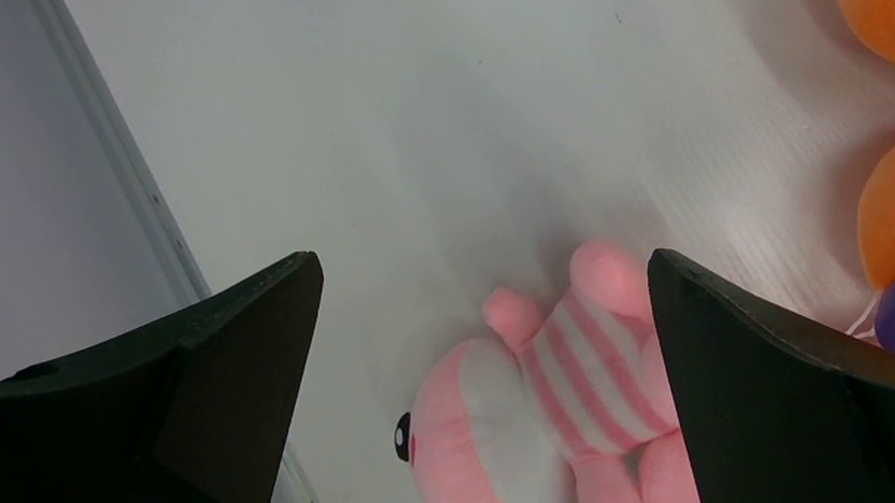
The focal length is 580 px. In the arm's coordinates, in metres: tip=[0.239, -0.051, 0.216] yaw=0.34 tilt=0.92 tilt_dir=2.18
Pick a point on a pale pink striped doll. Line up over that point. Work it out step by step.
Pale pink striped doll: pixel (521, 427)
Going straight down, the gripper lands at: (600, 227)
Error right in the image ≈ -0.028 m
Error up in the image ≈ -0.096 m
Image right, in the arm's axes = (cos(yaw), sin(yaw)) = (cos(0.34), sin(0.34)) = (0.943, 0.333)
Image up, in the arm's axes = (-sin(yaw), cos(yaw)) = (-0.333, 0.943)
Move = error right · image right + error up · image up = -0.028 · (0.943, 0.333) + (-0.096) · (-0.333, 0.943) = (0.006, -0.100) m
New position = tip + move = (0.239, -0.051) + (0.006, -0.100) = (0.245, -0.151) m
Distance to move = √(0.006² + (-0.100)²) = 0.100 m
Lined up before moving (within 0.02 m)? 0.100 ≥ 0.02, so no
